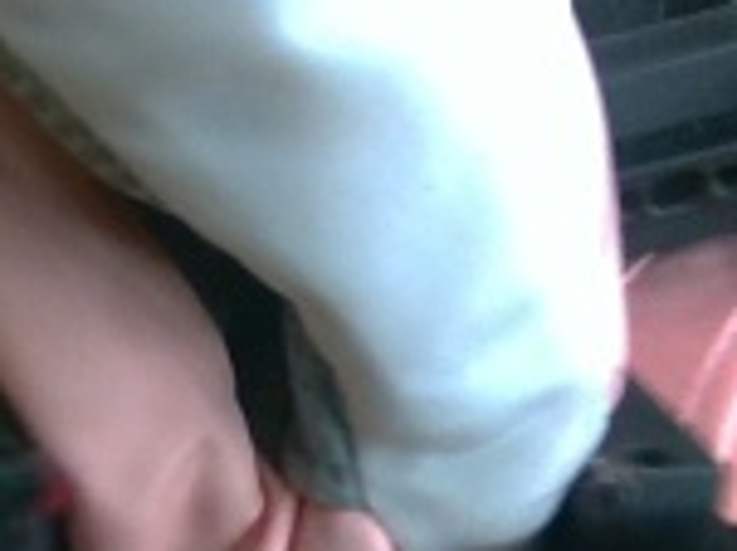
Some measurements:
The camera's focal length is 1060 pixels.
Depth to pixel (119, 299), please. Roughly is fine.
7 centimeters
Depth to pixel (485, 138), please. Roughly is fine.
6 centimeters
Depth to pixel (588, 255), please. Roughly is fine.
8 centimeters
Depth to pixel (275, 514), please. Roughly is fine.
8 centimeters
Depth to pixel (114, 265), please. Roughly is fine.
7 centimeters
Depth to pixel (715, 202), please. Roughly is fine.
10 centimeters
